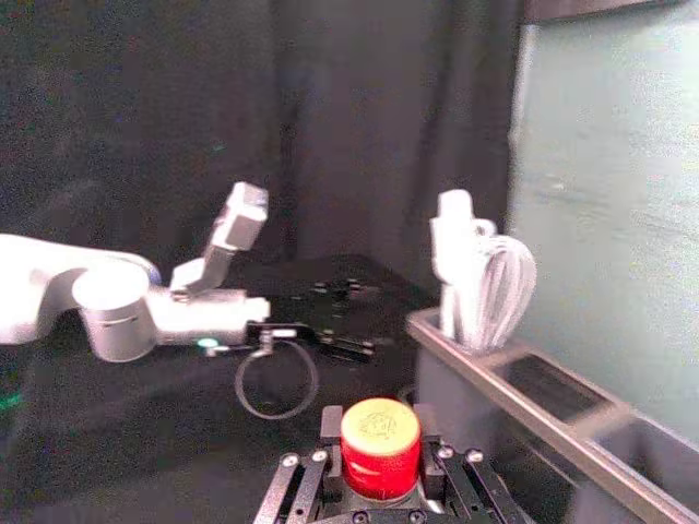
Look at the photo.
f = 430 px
Input: Depth-wise, which is further back, the surface at (304, 298) or the surface at (544, 110)? Use a full sentence.
Output: Between the surface at (304, 298) and the surface at (544, 110), the greater distance from the camera belongs to the surface at (544, 110).
Input: camera to the surface at (162, 272) distance pls
Use a full sentence.
Output: The camera is separated from the surface at (162, 272) by 82.2 centimetres.
Input: which one closer to camera, the surface at (342, 73) or the surface at (84, 149)? Use a full sentence.
Output: Between the surface at (342, 73) and the surface at (84, 149), the one more in the foreground is the surface at (84, 149).
Input: How far does the surface at (430, 250) lie from the point of view of this shot? Tell me briefly.
Output: The surface at (430, 250) is at a depth of 100.8 centimetres.
Input: Please tell me the depth of the surface at (425, 174) as seen from the camera. Use a full sentence.
Output: The estimated depth of the surface at (425, 174) from the camera is 92.9 centimetres.
Input: How far is the surface at (304, 298) from the surface at (342, 73)? Use a full sentence.
Output: The 3D distance between the surface at (304, 298) and the surface at (342, 73) comes to 51.5 centimetres.
